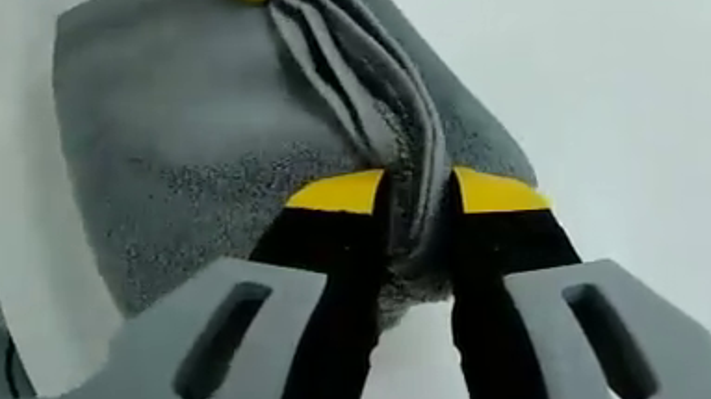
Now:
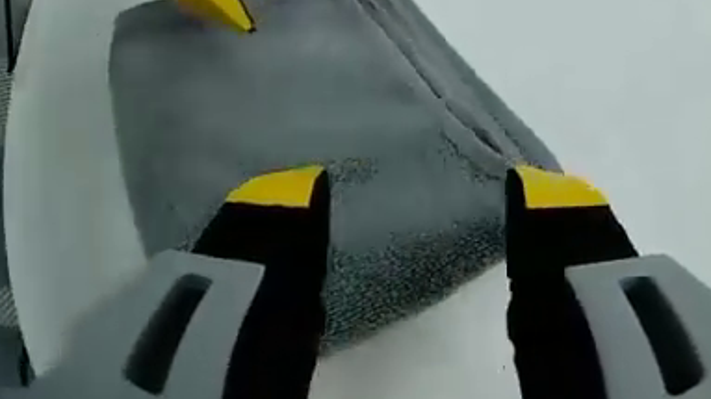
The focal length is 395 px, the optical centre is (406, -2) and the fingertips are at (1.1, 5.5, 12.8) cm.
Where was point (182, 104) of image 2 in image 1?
[131, 99]
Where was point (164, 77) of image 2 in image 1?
[113, 71]
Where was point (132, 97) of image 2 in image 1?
[78, 96]
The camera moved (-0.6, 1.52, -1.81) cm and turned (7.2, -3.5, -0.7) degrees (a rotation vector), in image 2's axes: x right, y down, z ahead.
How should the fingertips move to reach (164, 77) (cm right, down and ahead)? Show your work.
In image 1: (113, 71)
Lens distortion: significant, but it mostly cancels in the depth
Without the rotation = (113, 71) rotated by (-7.2, 3.5, 0.7) degrees = (140, 116)
Parallax in y = 116 - 77 = 39 px
Pixels from centre = 116 - (-2) = 118 px
Depth = (focal length · move down - pixels from centre · move ahead) / parallax = (395 · 1.52 - 118 · (-1.81)) / 39 = (600.4 - (-213.58)) / 39 = 813.98 / 39 = 20.9 cm
Right of the camera ≈ -15.1 cm
Down from the camera ≈ 4.9 cm
Offset = (right, down, depth) - fingertips = (-15.1, 4.9, 20.9) - (1.1, 5.5, 12.8) = (-16.2, -0.6, 8.1) cm
If I closed now, would that point be between the fingertips? no
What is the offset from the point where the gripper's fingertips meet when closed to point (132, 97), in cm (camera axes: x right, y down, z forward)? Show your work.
In image 1: (78, 96)
Lens distortion: too large to triangulate
Estimated depth ≈ 18.7 cm
Right of the camera ≈ -16.2 cm
Down from the camera ≈ 5.9 cm
Offset = (right, down, depth) - fingertips = (-16.2, 5.9, 18.7) - (1.1, 5.5, 12.8) = (-17.3, 0.4, 5.9) cm
If I closed now, would that point be between the fingertips? no
